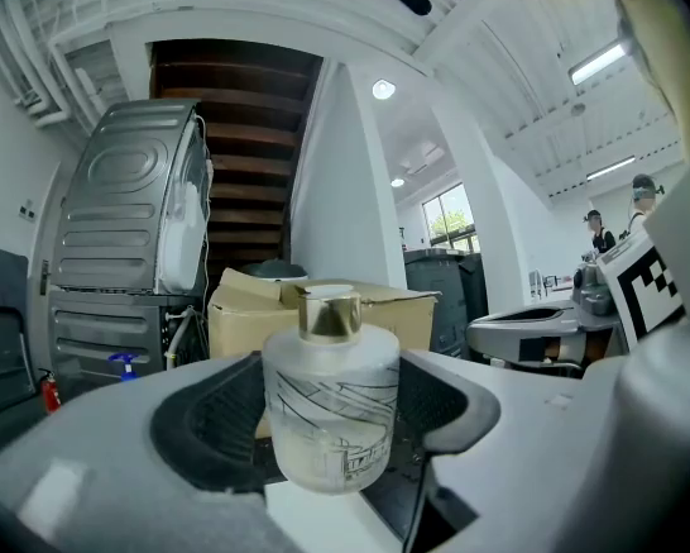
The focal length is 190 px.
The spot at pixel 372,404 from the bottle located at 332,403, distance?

2.1 cm

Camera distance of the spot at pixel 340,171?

105.3 cm

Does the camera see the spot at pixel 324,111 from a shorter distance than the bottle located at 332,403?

no

